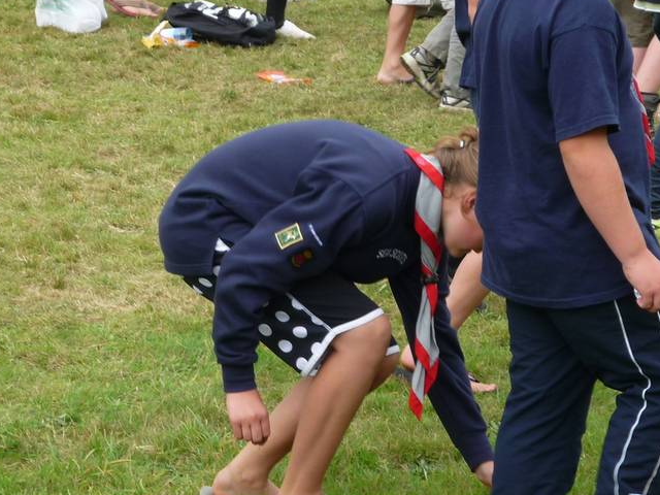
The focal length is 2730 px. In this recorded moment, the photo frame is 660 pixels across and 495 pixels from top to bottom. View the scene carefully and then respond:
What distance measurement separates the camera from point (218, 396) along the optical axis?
28.0ft

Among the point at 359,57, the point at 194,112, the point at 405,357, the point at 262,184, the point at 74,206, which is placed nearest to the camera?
the point at 262,184

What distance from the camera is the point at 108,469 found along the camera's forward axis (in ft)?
24.9

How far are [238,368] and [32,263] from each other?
4578mm

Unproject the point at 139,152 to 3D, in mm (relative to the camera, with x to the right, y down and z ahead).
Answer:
(-951, -477, 13651)

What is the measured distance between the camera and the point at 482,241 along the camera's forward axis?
621 cm

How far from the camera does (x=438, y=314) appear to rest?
6831 millimetres

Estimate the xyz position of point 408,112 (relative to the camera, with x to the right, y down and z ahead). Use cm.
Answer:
(44, -75, 1515)

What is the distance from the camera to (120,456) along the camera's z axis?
25.6 feet

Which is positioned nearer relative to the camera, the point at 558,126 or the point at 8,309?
the point at 558,126

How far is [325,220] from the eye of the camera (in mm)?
6012

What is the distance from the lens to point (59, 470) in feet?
24.7

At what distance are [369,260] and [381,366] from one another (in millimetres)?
453

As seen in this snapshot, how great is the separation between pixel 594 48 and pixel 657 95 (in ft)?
26.5

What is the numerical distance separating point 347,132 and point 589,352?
93cm

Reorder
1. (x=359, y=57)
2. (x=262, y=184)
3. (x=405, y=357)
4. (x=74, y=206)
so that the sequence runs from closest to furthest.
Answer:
(x=262, y=184) → (x=405, y=357) → (x=74, y=206) → (x=359, y=57)

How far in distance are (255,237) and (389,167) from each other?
0.34 metres

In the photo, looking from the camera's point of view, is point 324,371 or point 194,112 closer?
point 324,371

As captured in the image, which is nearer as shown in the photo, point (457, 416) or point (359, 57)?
point (457, 416)

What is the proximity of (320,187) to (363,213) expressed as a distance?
12cm

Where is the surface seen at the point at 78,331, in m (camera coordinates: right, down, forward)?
(-0.88, 0.29, 9.58)

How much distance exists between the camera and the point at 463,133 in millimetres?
6473

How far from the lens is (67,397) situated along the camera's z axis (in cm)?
843
